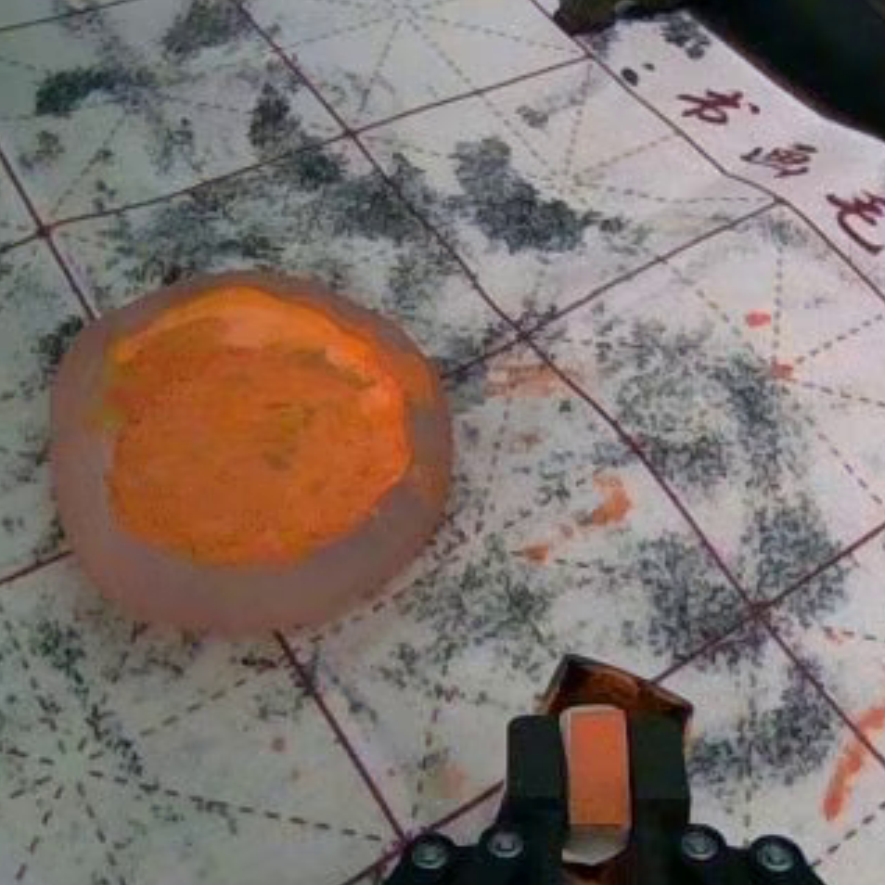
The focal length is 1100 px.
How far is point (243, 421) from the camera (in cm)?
26.3
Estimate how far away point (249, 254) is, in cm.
31.6
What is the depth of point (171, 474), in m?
0.251
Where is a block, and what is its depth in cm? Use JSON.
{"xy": [602, 769], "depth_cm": 15.1}
